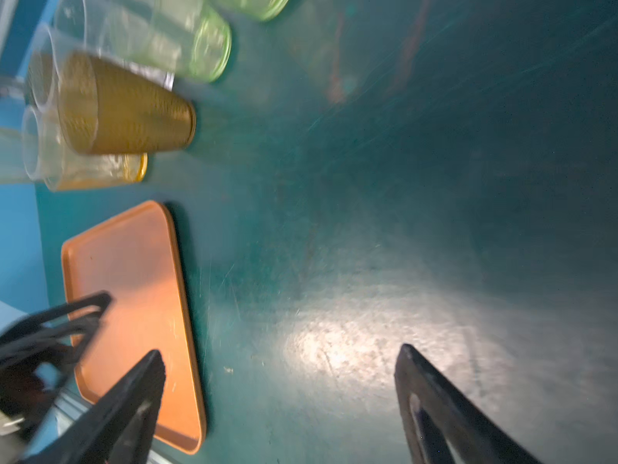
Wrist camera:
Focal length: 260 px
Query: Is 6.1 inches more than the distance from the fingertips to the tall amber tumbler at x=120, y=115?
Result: No
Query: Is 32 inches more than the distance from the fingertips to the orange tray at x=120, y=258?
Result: Yes
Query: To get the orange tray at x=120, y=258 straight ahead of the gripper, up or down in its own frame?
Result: Down
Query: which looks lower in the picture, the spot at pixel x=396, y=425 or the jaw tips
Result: The spot at pixel x=396, y=425
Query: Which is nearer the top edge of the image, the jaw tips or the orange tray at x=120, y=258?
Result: The orange tray at x=120, y=258
